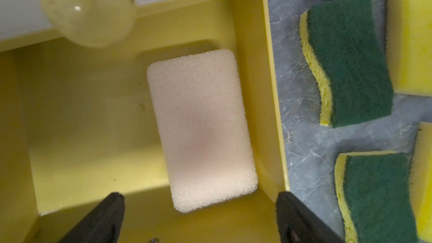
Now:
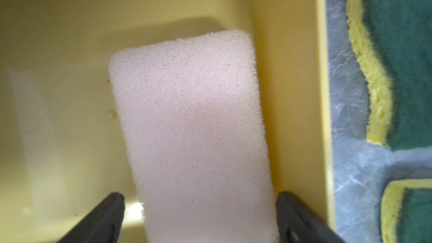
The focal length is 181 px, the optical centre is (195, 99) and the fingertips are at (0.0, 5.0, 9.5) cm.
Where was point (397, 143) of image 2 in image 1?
[336, 122]
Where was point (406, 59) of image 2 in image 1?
[335, 66]
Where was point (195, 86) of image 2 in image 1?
[200, 83]
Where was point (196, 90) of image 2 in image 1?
[201, 86]
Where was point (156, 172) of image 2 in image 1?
[178, 140]
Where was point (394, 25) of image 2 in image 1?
[326, 44]
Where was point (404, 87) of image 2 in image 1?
[336, 84]
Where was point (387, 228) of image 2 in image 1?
[338, 187]
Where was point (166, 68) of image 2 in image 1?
[182, 73]
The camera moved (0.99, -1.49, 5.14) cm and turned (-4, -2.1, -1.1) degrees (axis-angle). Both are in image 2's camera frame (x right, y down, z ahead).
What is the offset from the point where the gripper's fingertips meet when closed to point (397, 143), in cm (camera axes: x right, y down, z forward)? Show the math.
Same point in image 1: (336, 122)
Lens distortion: small
With the camera's turn undone = (336, 122) rotated by (4, 2.1, 1.1) degrees = (346, 113)
Shift in x = 346 - 397 = -51 px
Pixels from centre = 346 - 195 = 151 px
Depth = (focal length * move right - pixels from centre * move ahead) / shift = (181 * 0.99 - 151 * 5.14) / (-51) = (179.19 - 776.14) / (-51) = -596.95 / (-51) = 11.7 cm
Right of the camera ≈ 13.1 cm
Down from the camera ≈ 2.7 cm
Offset = (right, down, depth) - fingertips = (13.1, 2.7, 11.7) - (0.0, 5.0, 9.5) = (13.1, -2.3, 2.2) cm
Between the fingers? no
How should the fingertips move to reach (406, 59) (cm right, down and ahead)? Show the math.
Same point in image 1: (335, 66)
Lens distortion: small
With the camera's turn undone = (335, 66) rotated by (4, 2.1, 1.1) degrees = (349, 54)
Shift in x = 349 - 406 = -57 px
Pixels from centre = 349 - 195 = 154 px
Depth = (focal length * move right - pixels from centre * move ahead) / shift = (181 * 0.99 - 154 * 5.14) / (-57) = (179.19 - 791.56) / (-57) = -612.37 / (-57) = 10.7 cm
Right of the camera ≈ 12.5 cm
Down from the camera ≈ -2.2 cm
Offset = (right, down, depth) - fingertips = (12.5, -2.2, 10.7) - (0.0, 5.0, 9.5) = (12.5, -7.2, 1.2) cm
Between the fingers? no
